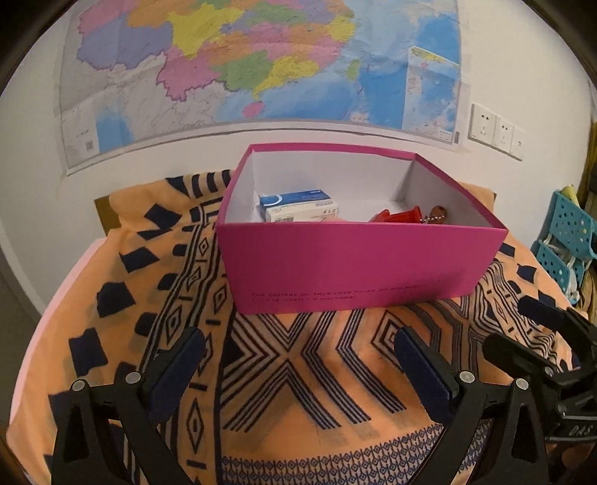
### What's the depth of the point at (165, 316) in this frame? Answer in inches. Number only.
8.3

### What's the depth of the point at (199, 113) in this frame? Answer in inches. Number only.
12.4

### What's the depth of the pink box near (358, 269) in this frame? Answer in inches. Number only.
7.4

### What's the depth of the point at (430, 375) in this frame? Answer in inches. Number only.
2.8

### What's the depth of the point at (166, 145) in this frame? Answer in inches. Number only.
13.4

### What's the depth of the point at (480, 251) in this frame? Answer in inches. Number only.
7.4

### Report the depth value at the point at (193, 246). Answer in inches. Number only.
12.3

